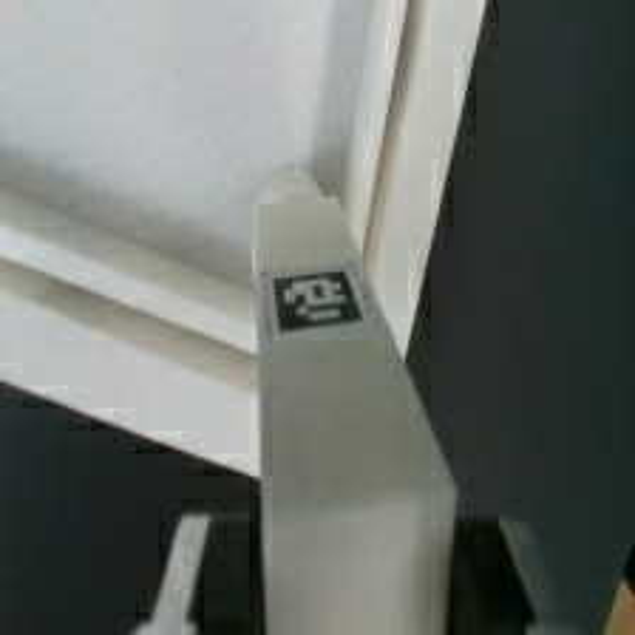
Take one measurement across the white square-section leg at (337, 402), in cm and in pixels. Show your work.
Actual size ≈ 3.0 cm
Opposite edges: (263, 405), (419, 400)
Apparent size = √((419 − 263)² + (405 − 400)²) = 156 px
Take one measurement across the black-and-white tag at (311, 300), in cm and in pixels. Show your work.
Actual size ≈ 1.9 cm
Opposite edges: (275, 306), (351, 295)
Apparent size = √((351 − 275)² + (306 − 295)²) = 77 px
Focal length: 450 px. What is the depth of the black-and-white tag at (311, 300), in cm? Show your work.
Depth = focal length × actual size / apparent size = 450 × 1.9 / 77 = 11.1 cm
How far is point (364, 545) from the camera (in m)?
0.070
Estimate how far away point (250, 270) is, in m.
0.196
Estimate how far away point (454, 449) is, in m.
0.230
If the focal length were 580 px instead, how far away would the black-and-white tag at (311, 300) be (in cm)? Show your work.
Depth = focal length × actual size / apparent size = 580 × 1.9 / 77 = 14.3 cm
